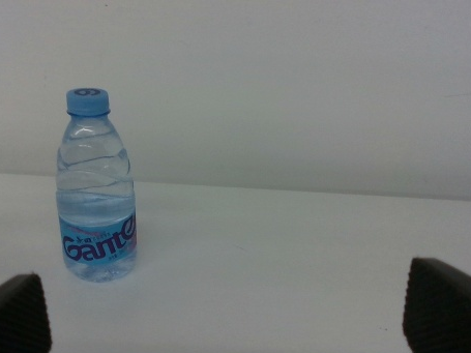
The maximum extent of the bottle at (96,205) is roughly 171 mm.
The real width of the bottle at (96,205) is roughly 63 mm.
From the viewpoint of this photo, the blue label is 408 mm away.
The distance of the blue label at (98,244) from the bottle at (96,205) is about 37 mm.
